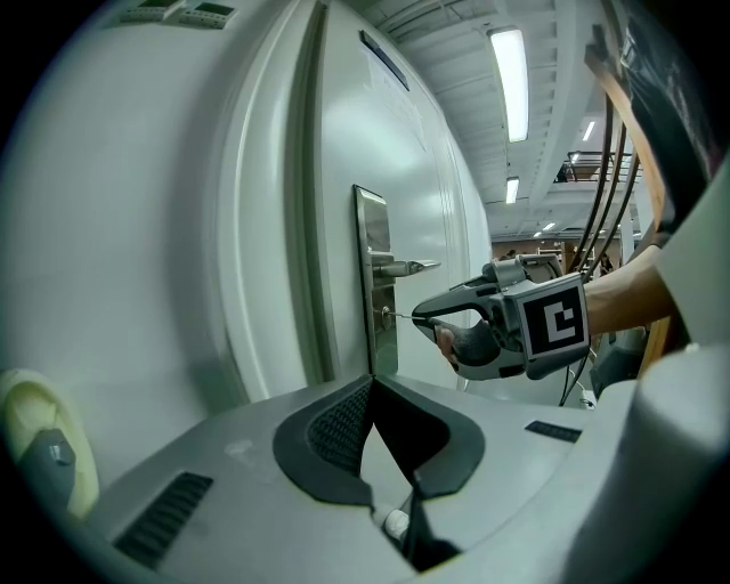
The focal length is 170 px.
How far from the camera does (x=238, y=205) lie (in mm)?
128

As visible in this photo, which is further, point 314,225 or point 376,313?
point 376,313

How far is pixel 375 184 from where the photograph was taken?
266mm

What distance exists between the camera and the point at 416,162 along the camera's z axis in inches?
16.34

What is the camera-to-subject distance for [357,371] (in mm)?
235

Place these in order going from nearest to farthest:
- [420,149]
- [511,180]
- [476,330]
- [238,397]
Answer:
[238,397] < [476,330] < [420,149] < [511,180]

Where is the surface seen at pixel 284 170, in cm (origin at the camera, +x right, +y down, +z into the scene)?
(-9.4, -13.6, 15.9)

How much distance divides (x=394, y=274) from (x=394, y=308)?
0.226 feet

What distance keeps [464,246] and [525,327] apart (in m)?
0.893

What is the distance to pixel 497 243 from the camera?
14.526ft

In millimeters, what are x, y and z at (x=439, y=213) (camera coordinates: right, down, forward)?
(248, -272, 545)

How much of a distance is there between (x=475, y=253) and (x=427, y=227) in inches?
36.38

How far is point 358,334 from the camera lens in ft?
0.775

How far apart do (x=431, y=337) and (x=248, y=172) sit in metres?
0.276

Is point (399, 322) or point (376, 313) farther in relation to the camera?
point (399, 322)

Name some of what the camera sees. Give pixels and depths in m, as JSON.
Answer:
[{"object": "thin key", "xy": [399, 315], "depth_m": 0.318}, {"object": "handle", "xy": [405, 268], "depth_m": 0.231}, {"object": "plate", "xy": [373, 275], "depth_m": 0.243}]

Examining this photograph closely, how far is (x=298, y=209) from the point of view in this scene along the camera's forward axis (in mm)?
177

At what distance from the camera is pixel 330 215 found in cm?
19.6
